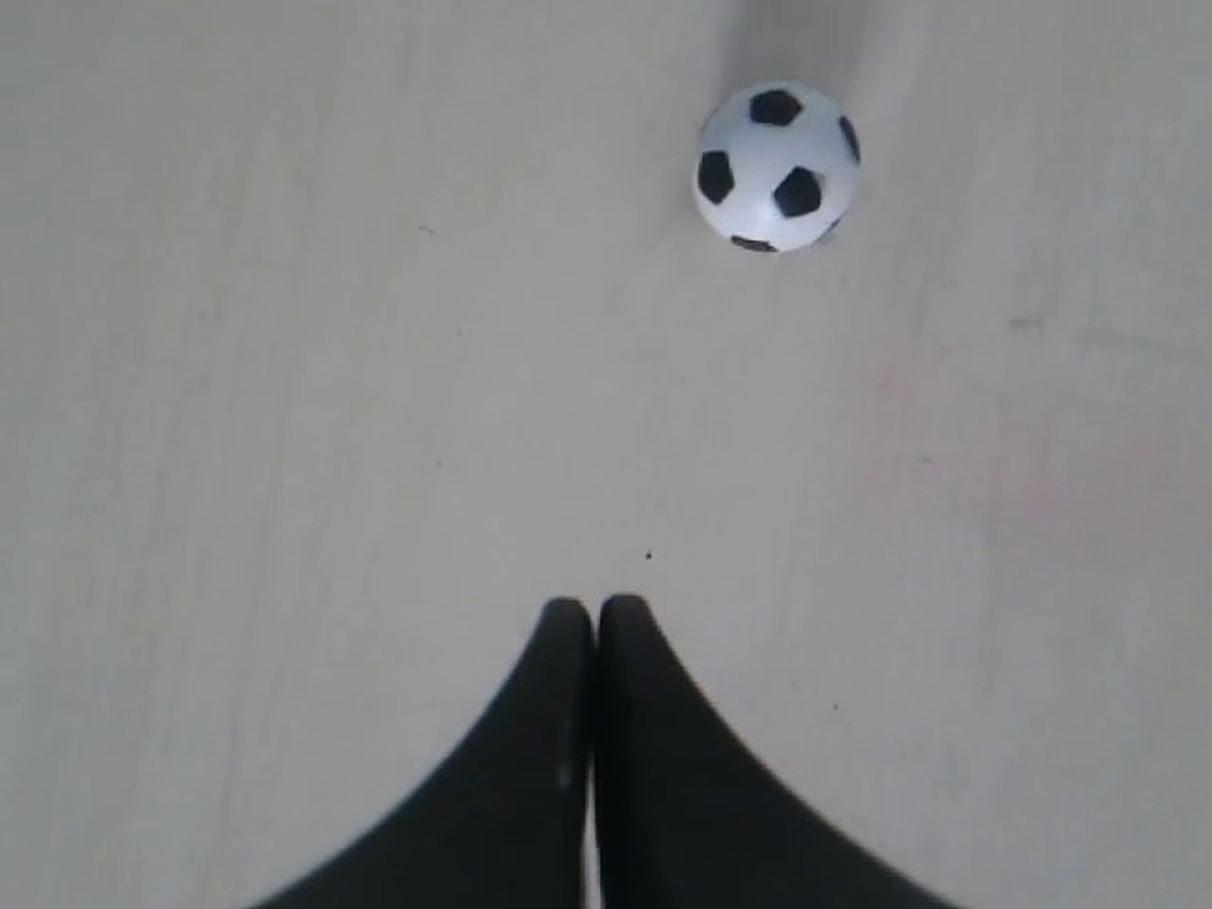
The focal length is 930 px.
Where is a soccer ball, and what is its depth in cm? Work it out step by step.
Pixel: (781, 163)
Opposite edges: (775, 82), (775, 252)
Apparent size = 252 - 82 = 170 px
Actual size ≈ 3.4 cm
Distance from the camera = focal length × actual size / apparent size = 930 × 3.4 / 170 = 18.6 cm
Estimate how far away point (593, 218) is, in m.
0.217
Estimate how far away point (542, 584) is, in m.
0.224
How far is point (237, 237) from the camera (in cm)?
21.6
